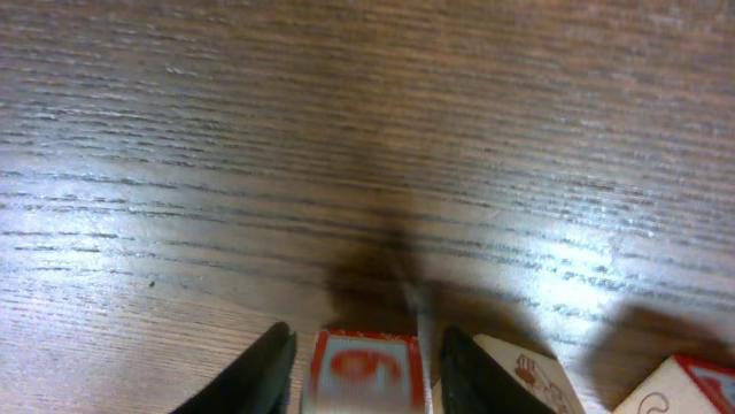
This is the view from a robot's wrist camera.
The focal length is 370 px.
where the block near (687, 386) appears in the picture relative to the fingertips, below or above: below
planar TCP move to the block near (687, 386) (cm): right: 8.8 / down: 1.6
